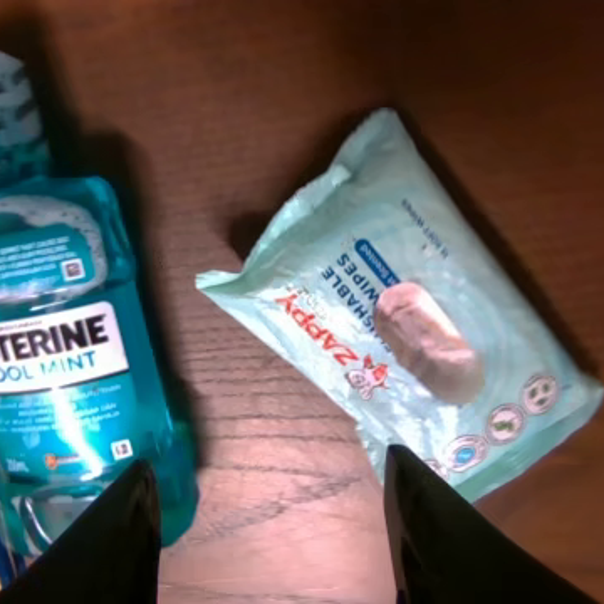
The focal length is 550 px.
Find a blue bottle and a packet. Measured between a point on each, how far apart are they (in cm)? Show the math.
Blue bottle: at (19, 259), depth ≈ 16.3 cm
Packet: at (373, 291), depth ≈ 16.6 cm
Difference in the image plane ≈ 10.7 cm
Depth difference = 16.6 − 16.3 = 0.3 cm
Distance = √(difference in the image plane² + depth difference²) = √(10.7² + 0.3²) = 10.7 cm
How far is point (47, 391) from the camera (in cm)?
17.7
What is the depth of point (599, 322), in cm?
19.3
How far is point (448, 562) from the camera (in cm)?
6.3
